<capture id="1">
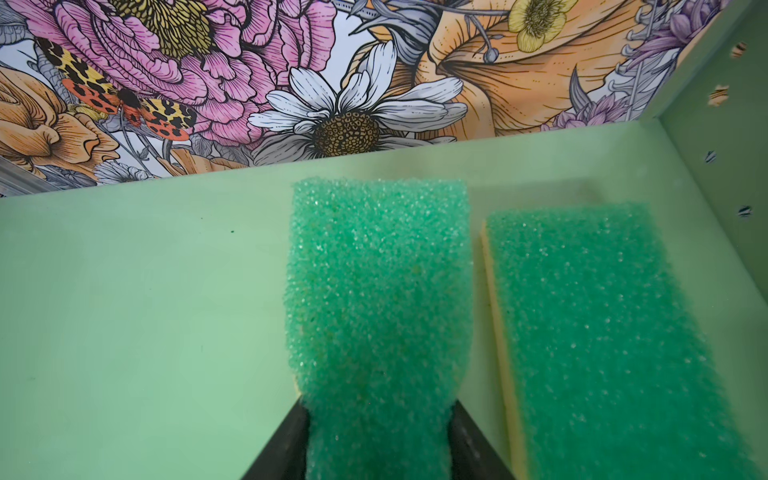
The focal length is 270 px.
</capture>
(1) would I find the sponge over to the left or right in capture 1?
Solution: right
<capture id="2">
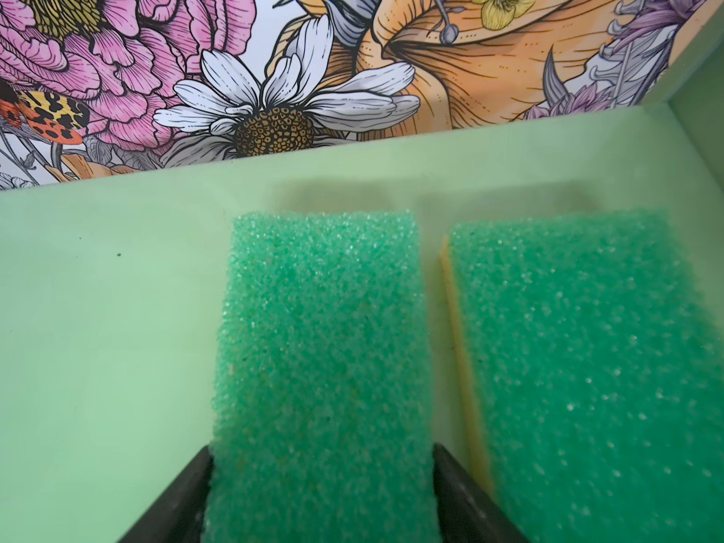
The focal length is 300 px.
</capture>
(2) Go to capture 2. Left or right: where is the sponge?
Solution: right
